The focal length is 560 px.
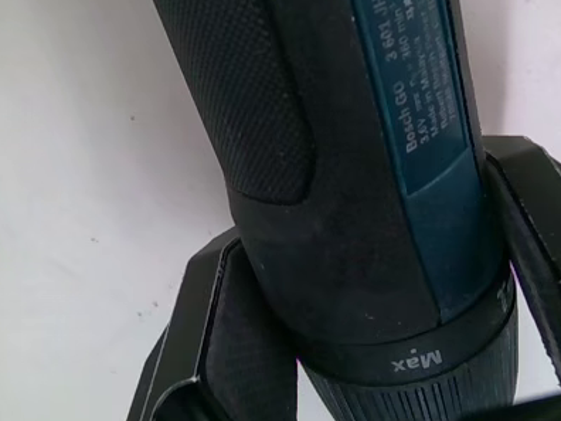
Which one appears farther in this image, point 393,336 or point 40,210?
point 40,210

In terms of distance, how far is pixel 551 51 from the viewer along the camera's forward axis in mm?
94

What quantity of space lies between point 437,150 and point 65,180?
78 mm

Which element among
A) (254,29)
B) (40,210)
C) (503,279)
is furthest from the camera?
(40,210)

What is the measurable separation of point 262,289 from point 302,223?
1.8 centimetres

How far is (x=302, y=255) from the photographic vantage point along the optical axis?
0.071 m

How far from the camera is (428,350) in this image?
7.7 cm

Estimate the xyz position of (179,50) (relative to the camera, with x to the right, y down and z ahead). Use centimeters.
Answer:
(-1.2, -1.9, 6.6)

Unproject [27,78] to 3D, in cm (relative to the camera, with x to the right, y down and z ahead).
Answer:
(-4.4, -2.3, 9.9)

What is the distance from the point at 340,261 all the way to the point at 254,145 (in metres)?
0.018

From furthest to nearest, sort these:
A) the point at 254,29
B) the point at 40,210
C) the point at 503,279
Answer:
the point at 40,210
the point at 503,279
the point at 254,29

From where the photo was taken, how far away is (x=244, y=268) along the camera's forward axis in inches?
3.30

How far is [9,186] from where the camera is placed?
115mm

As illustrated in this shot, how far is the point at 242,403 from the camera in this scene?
0.072 meters

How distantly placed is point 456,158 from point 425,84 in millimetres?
11

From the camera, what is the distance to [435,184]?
66 mm

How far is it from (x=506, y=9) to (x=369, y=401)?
2.68 inches

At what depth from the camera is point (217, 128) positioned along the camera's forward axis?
69mm

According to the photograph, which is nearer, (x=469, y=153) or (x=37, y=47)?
(x=469, y=153)

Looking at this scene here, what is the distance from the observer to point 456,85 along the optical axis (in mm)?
65

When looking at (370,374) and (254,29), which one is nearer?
(254,29)

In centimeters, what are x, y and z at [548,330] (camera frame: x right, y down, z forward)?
(3.2, 1.4, 6.6)
